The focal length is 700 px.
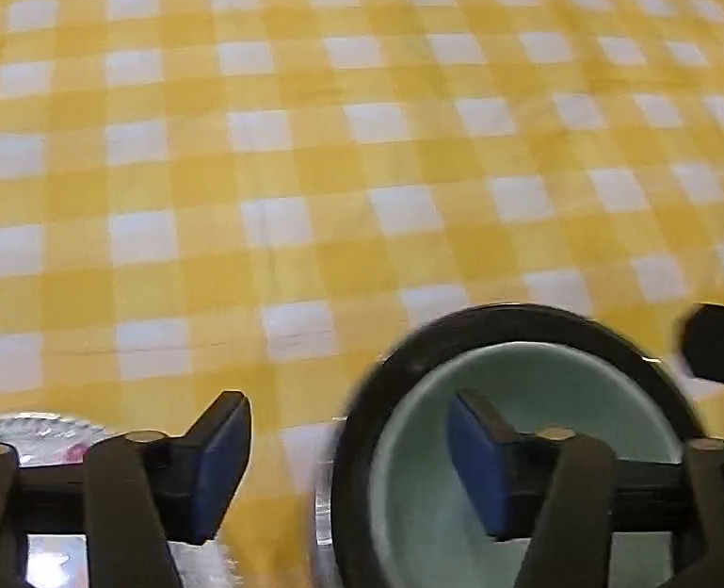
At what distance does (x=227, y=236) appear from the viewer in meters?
0.308

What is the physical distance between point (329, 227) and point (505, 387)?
153mm

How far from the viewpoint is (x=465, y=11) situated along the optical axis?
41.2 centimetres

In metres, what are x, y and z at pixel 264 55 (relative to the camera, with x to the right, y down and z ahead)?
(-0.053, -0.129, 0.365)

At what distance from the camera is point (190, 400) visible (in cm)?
27.0

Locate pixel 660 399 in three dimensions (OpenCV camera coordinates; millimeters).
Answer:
(85, 31, 188)

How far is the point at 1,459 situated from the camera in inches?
3.43

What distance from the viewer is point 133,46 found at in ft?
1.156

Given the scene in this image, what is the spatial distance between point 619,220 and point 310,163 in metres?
0.163

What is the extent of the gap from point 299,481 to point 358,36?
0.820 ft

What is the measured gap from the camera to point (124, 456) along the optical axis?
9.3 centimetres

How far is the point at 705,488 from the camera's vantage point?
81 millimetres

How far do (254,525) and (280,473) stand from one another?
0.90 inches

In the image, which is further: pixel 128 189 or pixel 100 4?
pixel 100 4

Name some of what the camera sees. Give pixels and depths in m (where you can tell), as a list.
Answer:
- dark metal bowl [498,322]
- desk [253,82]: 0.353 m
- green bowl [557,387]: 0.189 m

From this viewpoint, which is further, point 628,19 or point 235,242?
point 628,19

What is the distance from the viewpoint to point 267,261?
0.306m

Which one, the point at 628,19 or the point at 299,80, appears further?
the point at 628,19
